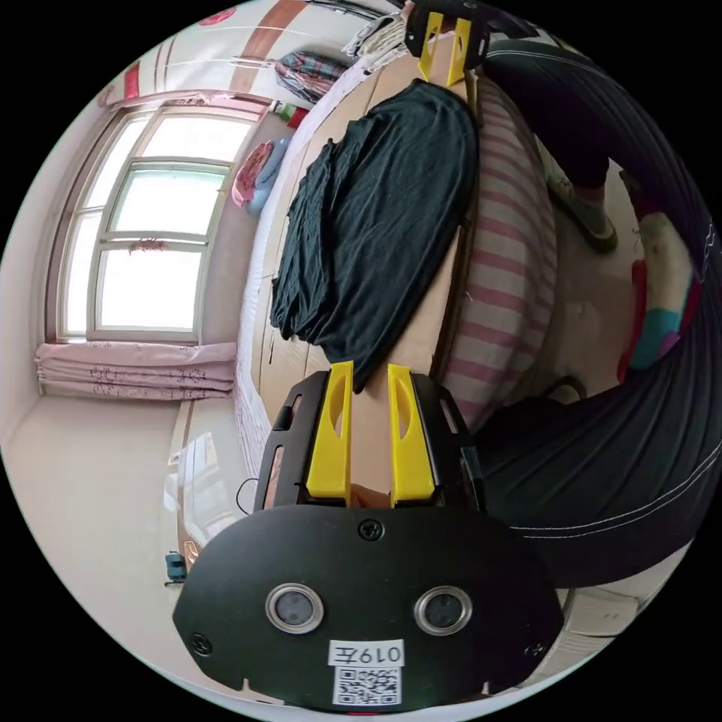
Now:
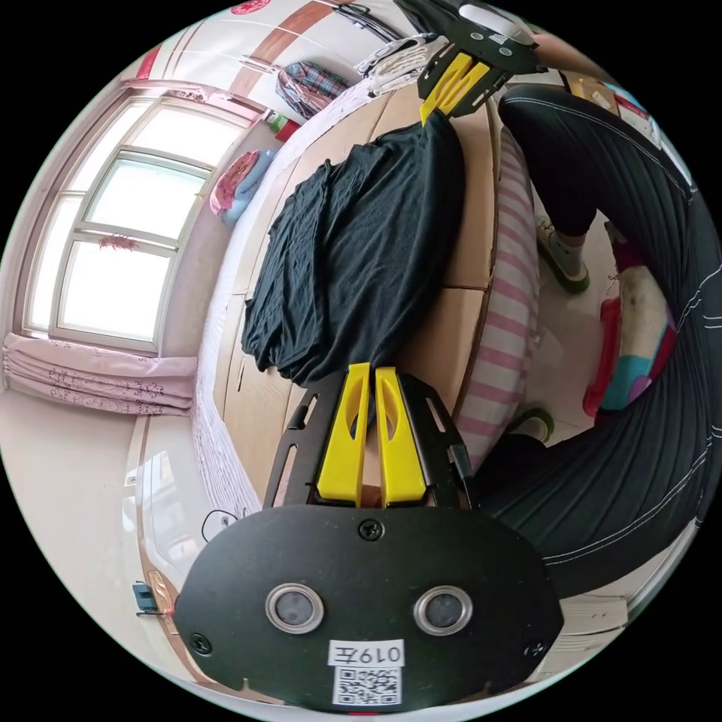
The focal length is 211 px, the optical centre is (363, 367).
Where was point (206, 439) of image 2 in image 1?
[246, 416]
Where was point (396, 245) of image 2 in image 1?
[386, 202]
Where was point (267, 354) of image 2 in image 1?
[288, 323]
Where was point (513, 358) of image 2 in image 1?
[511, 298]
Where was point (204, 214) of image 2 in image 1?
[229, 208]
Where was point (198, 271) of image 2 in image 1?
[229, 261]
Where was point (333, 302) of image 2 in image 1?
[337, 263]
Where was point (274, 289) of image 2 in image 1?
[293, 264]
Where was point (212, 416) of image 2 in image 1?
[251, 393]
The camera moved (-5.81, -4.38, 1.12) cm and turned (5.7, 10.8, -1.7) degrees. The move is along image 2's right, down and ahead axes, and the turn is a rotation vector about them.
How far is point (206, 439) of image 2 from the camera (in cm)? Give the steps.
Same point in image 1: (246, 416)
Lens distortion: too large to triangulate
Estimated depth ≈ 156.7 cm
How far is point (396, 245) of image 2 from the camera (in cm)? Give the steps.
Same point in image 1: (386, 202)
Lens distortion: too large to triangulate
Estimated depth ≈ 27.5 cm
